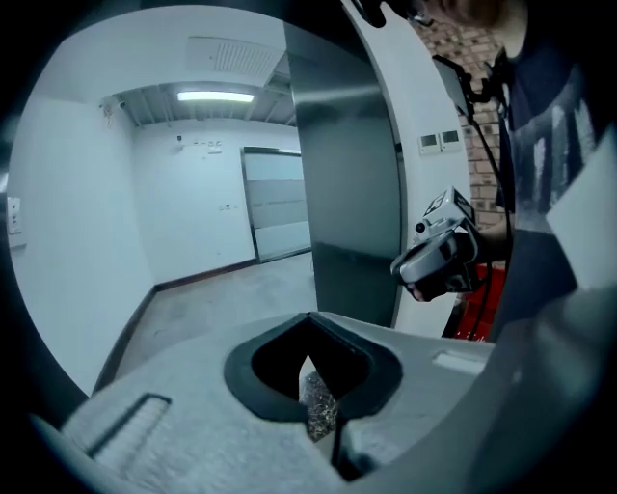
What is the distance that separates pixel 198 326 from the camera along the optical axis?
132.0cm

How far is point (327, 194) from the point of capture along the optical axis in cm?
58.4

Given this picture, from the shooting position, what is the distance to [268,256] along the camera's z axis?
11.000ft

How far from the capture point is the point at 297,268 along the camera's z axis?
2.83 m

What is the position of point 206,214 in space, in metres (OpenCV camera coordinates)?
(-1.970, -0.555, 2.512)

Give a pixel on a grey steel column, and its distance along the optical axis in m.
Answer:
(353, 194), 0.467 m

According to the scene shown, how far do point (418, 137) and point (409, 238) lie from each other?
1.015 feet

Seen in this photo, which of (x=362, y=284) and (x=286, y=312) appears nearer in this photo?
(x=362, y=284)

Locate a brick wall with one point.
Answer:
(453,57)

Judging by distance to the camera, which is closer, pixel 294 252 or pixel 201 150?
pixel 201 150

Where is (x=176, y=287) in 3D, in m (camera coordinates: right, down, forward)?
(-2.528, 0.862, 2.210)

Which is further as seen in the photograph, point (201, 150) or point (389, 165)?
point (201, 150)

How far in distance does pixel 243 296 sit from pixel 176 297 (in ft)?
4.08

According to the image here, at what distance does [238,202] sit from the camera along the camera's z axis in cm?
283.7

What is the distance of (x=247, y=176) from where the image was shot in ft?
9.48

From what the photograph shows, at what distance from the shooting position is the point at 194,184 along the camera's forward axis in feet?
7.55

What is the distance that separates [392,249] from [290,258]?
318.5 centimetres

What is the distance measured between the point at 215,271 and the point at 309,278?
196.0 centimetres

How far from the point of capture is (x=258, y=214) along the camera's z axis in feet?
10.27
